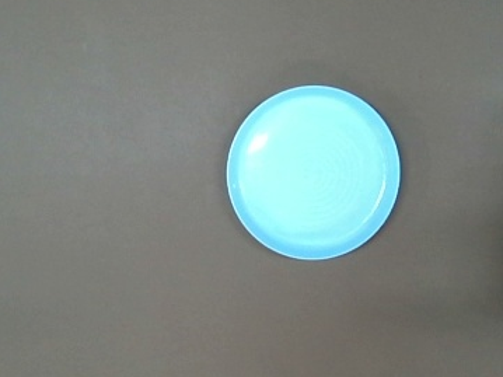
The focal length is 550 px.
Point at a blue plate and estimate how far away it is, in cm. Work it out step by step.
Pixel: (313, 163)
Edge pixels: (227, 172), (400, 172)
Span in the image = 400 − 227 = 173 px
Actual span ≈ 18.5 cm
Distance from the camera = focal length × actual span / span in the image = 550 × 18.5 / 173 = 58.8 cm
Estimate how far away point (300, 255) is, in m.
0.602
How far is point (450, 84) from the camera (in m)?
0.575
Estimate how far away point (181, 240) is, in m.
0.626
